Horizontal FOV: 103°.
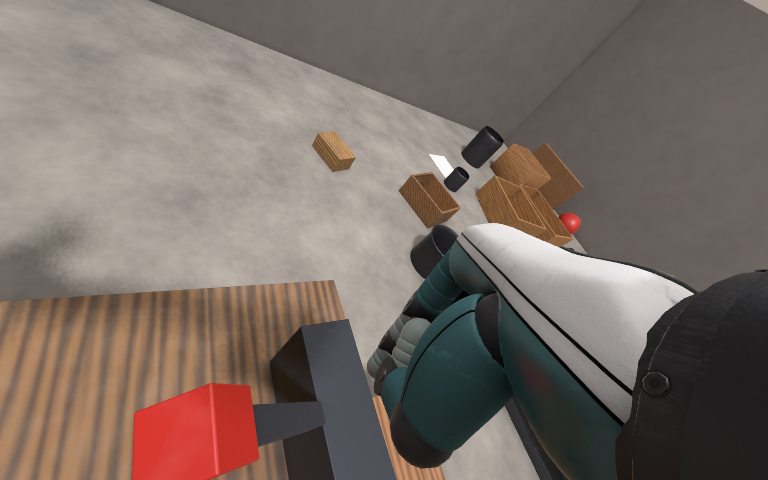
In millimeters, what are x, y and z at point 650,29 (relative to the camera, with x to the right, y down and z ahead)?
(3301, -2607, 3826)

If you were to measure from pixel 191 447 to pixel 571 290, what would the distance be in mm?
226

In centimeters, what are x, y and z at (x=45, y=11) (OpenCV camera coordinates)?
(-194.6, -131.4, 177.6)

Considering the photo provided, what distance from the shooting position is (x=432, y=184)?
2779 millimetres

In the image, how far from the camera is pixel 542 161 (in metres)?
4.443

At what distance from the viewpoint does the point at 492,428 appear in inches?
68.68

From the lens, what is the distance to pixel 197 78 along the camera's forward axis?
2133mm

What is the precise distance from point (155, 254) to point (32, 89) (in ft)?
3.430

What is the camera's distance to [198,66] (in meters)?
2.213

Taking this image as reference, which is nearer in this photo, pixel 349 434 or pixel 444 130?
pixel 349 434

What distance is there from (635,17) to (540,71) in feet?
3.930

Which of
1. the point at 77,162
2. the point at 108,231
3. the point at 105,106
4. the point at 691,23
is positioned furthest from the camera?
the point at 691,23

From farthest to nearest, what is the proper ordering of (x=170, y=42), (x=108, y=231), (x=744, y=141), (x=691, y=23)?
(x=691, y=23) > (x=744, y=141) > (x=170, y=42) > (x=108, y=231)

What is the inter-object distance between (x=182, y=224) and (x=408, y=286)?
4.328ft

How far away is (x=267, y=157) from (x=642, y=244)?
14.472 feet

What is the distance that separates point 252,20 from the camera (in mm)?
2681

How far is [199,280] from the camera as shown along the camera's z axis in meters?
1.370

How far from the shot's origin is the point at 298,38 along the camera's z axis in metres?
2.922

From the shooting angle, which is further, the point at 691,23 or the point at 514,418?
the point at 691,23

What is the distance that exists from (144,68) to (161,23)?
0.644m

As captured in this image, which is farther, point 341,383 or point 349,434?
point 341,383

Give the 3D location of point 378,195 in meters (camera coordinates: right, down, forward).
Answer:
(-0.044, -0.356, 2.468)

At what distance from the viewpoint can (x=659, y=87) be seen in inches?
147.51
